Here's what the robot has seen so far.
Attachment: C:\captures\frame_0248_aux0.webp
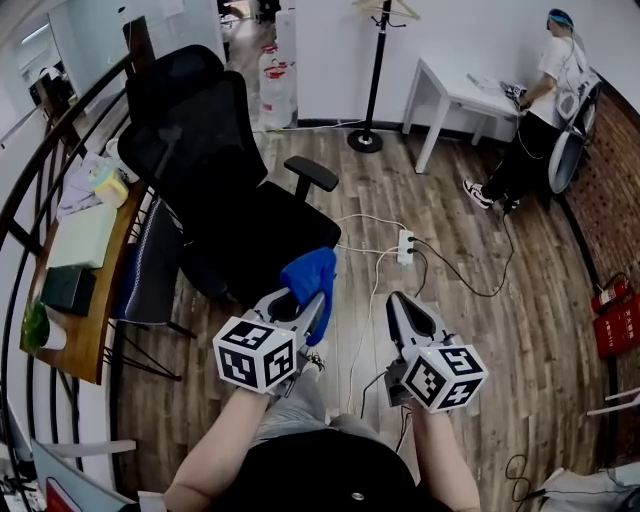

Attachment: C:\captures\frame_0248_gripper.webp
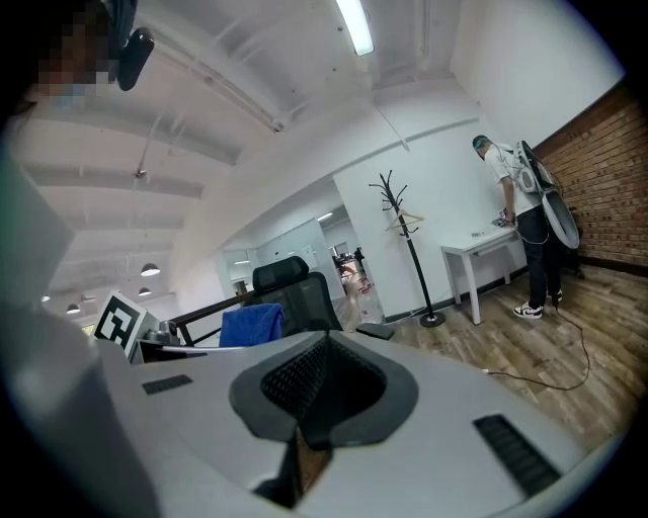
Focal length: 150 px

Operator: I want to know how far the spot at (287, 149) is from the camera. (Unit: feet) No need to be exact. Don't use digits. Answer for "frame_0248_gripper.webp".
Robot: Seven feet
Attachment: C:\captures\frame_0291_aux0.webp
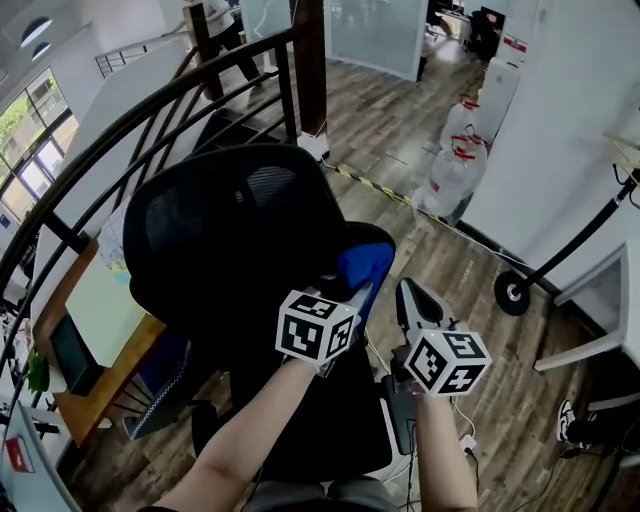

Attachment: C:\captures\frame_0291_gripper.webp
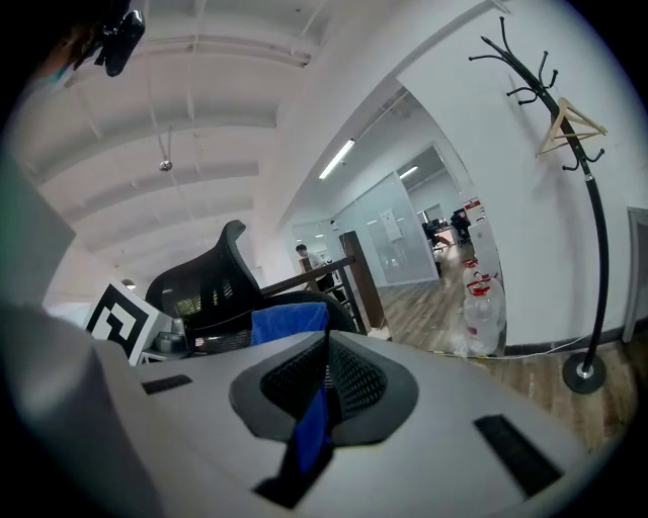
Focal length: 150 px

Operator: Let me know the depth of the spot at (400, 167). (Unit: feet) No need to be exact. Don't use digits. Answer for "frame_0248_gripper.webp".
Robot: Five feet
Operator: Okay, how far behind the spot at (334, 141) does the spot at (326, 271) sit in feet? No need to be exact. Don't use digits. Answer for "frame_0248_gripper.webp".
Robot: Eight feet
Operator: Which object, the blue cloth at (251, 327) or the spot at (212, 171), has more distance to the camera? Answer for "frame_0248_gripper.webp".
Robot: The spot at (212, 171)
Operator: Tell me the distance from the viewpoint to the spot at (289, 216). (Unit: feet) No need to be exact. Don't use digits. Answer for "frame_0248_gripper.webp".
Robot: Fourteen feet
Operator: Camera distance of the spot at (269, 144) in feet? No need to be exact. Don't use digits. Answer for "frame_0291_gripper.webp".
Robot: Eight feet
